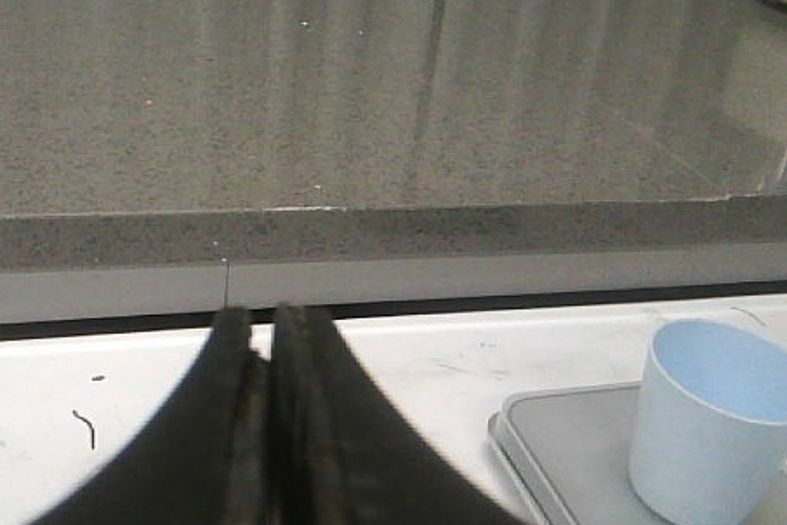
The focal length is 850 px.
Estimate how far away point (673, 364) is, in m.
0.43
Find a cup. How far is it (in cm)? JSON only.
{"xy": [695, 466], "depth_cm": 39.6}
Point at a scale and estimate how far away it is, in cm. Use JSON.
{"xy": [563, 440], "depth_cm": 47.0}
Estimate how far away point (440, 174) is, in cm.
63.2
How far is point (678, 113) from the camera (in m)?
0.79
